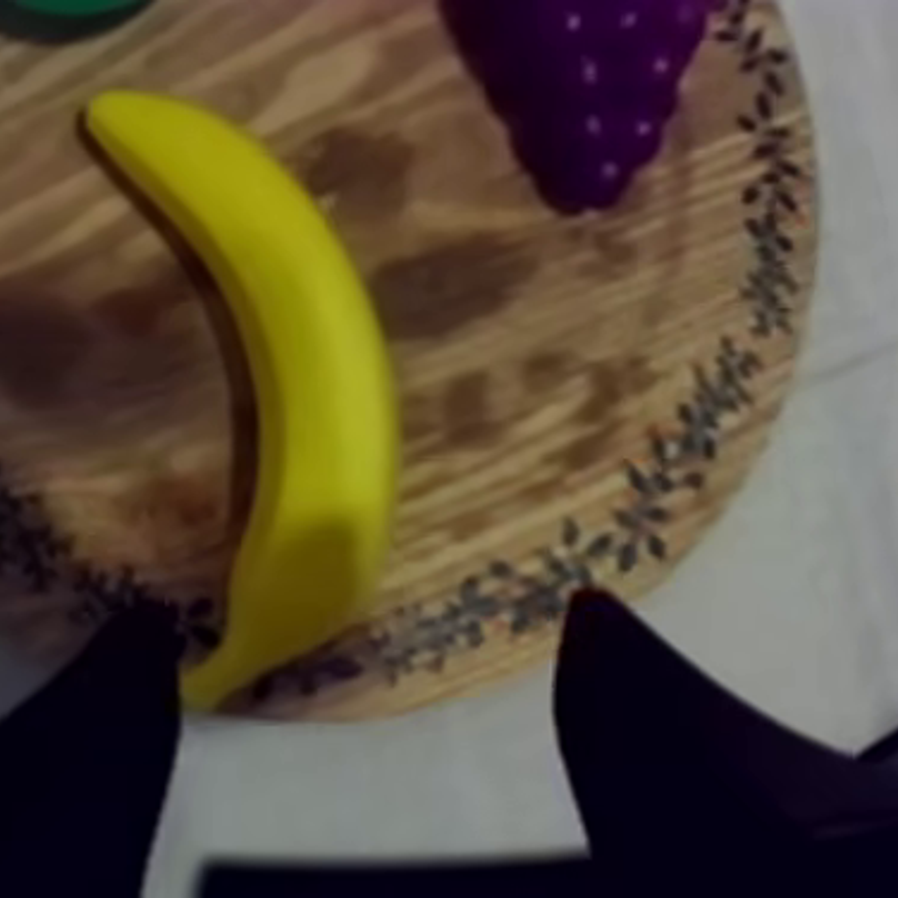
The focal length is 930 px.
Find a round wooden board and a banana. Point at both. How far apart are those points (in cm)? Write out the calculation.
Round wooden board: pixel (32, 359), depth ≈ 23.6 cm
Banana: pixel (306, 383), depth ≈ 22.1 cm
Difference across the image ≈ 7.5 cm
Depth difference = 23.6 - 22.1 = 1.5 cm
Total distance = sqrt(difference across the image^2 + depth difference^2) = sqrt(7.5^2 + 1.5^2) = 7.6 cm
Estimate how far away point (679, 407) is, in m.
0.275
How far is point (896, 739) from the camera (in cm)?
33.2
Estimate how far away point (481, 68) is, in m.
0.260
